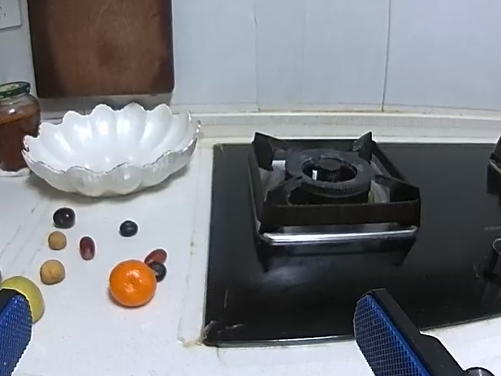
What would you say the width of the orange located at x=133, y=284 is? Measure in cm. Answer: 4
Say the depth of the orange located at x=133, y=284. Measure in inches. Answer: 14
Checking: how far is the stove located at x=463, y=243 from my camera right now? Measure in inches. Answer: 16
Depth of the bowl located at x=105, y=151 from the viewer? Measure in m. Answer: 0.70
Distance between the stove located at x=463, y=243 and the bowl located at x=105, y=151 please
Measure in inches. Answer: 23
